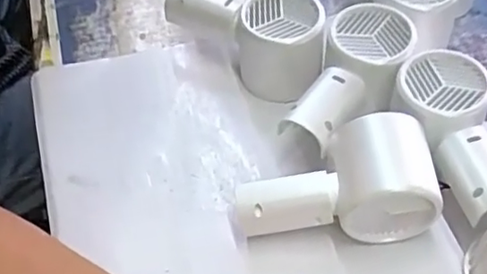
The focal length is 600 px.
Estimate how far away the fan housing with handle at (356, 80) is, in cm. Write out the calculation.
Edge pixels: (396, 9), (322, 157)
Physical size: about 10.8 cm
Size in pixels = sqrt((396 - 322)^2 + (157 - 9)^2) = 165 px
Depth = focal length * physical size / size in pixels = 600 * 10.8 / 165 = 39.3 cm
